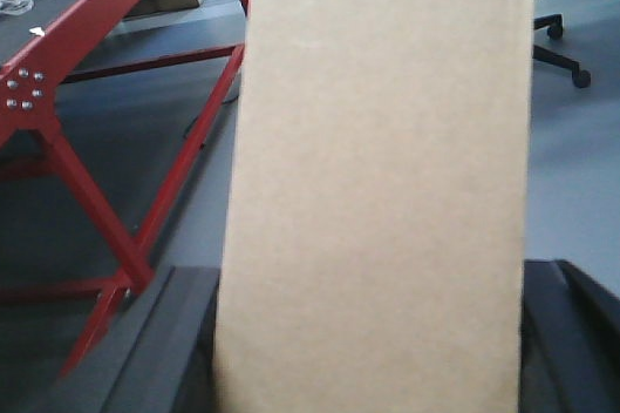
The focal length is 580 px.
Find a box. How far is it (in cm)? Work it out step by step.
Pixel: (379, 149)
Endpoints: (234, 155), (526, 168)
Size in pixels = sqrt((526 - 234)**2 + (168 - 155)**2) = 292 px
True size ~ 4.6 cm
Depth = focal length * true size / size in pixels = 580 * 4.6 / 292 = 9.1 cm
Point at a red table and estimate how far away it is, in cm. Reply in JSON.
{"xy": [111, 11], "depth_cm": 143.7}
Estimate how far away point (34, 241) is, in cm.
196.5
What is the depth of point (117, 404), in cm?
7.4
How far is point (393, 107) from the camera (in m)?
0.090
